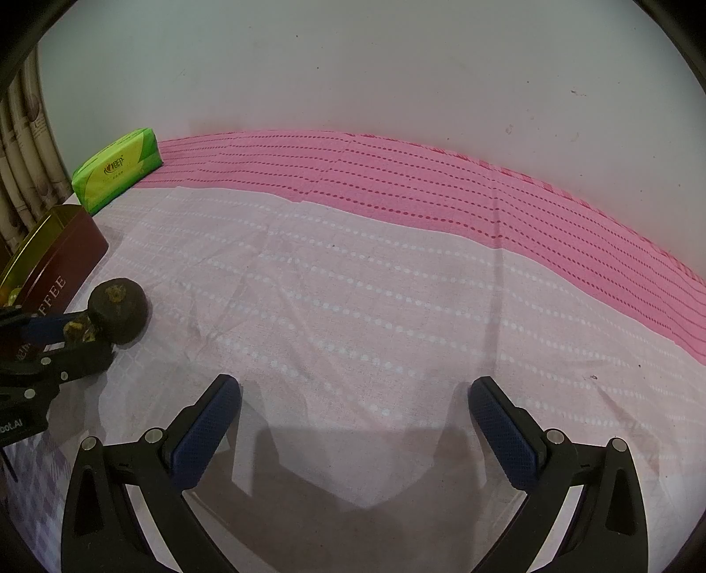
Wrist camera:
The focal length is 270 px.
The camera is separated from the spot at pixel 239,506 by 0.08 m.
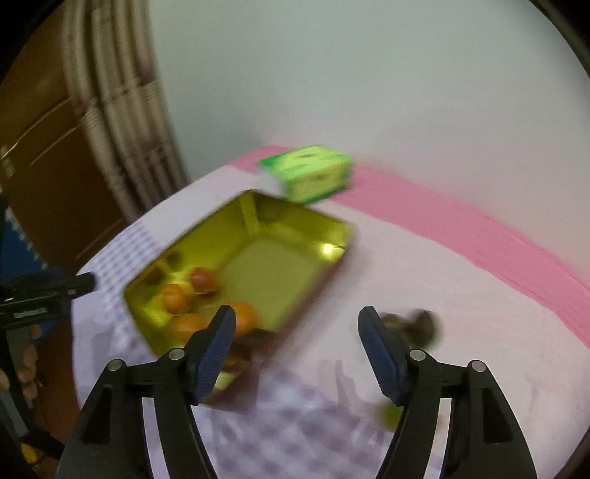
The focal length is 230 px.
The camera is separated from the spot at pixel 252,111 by 0.54 m.
